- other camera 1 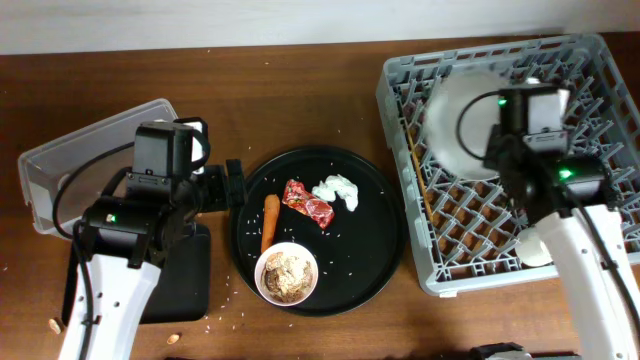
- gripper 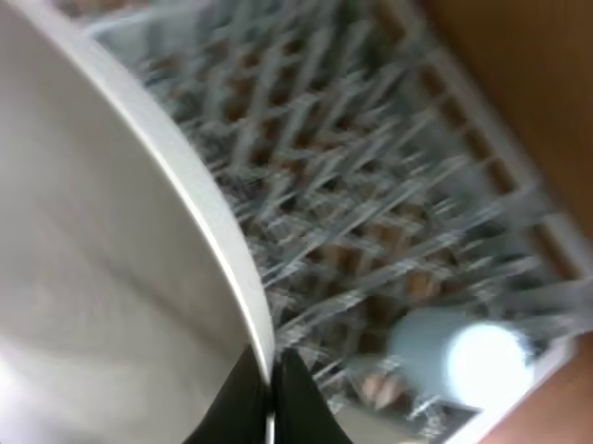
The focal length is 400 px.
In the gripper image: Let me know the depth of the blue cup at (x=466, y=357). 30 cm
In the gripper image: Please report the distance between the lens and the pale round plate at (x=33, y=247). 12 cm
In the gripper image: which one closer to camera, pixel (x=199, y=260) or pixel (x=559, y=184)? Pixel (x=199, y=260)
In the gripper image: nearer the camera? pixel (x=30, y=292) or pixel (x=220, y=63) Pixel (x=30, y=292)
